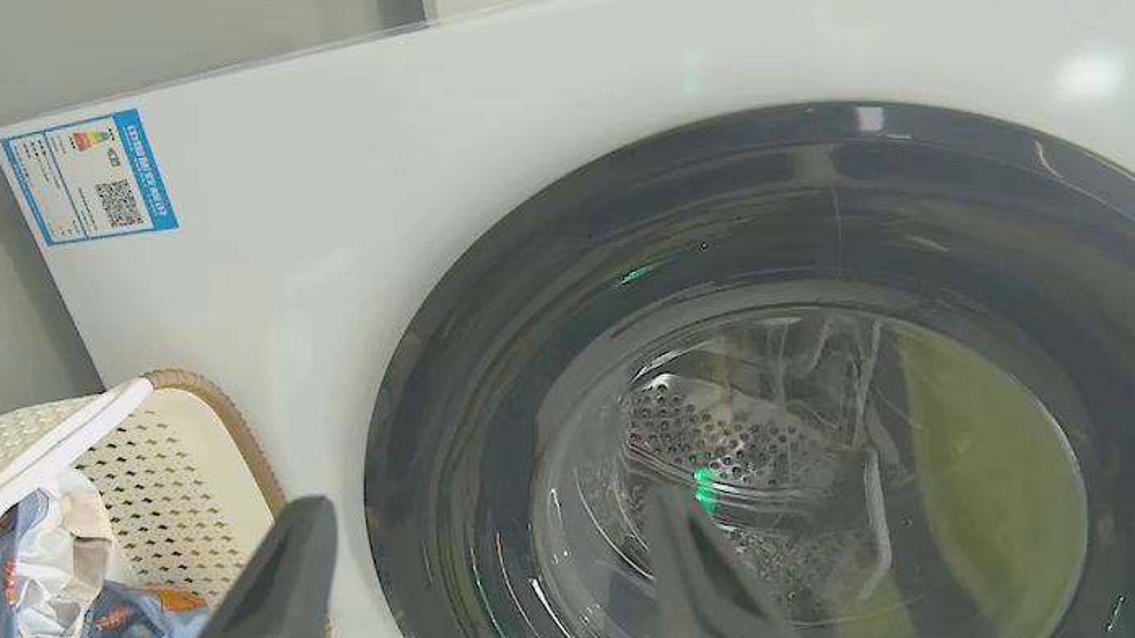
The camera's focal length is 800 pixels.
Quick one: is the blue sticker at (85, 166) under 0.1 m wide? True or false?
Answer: true
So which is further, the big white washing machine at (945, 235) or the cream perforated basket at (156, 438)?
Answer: cream perforated basket
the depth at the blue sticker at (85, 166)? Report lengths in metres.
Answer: 0.462
